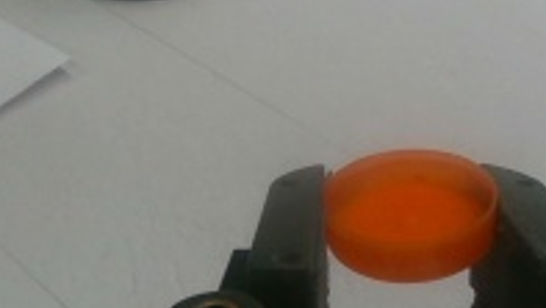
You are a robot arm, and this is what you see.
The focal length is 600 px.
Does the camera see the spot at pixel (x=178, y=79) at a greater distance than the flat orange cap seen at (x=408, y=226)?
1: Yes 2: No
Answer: 1
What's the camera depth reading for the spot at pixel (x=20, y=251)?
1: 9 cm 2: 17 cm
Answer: 2
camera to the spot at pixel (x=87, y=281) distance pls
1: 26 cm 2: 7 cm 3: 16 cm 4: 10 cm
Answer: 3
